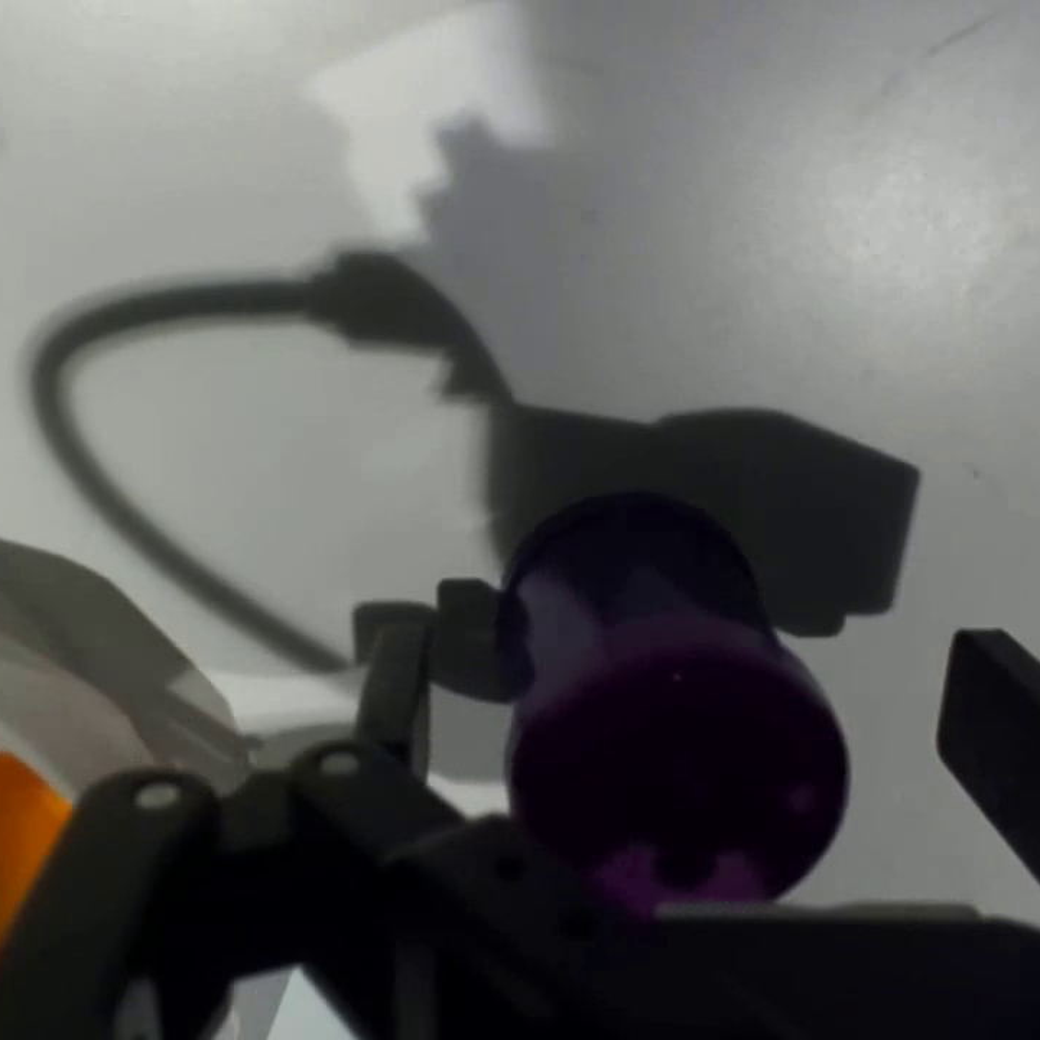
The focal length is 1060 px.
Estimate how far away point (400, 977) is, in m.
0.10
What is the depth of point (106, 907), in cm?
9.3
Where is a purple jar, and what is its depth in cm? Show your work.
Position in the image: (669, 695)
Endpoints: (513, 713), (818, 685)
Size in the image = √((818 − 513)² + (713 − 685)²) = 306 px
Real size ≈ 3.9 cm
Distance = focal length × real size / size in the image = 1060 × 3.9 / 306 = 13.5 cm
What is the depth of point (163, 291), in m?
0.17
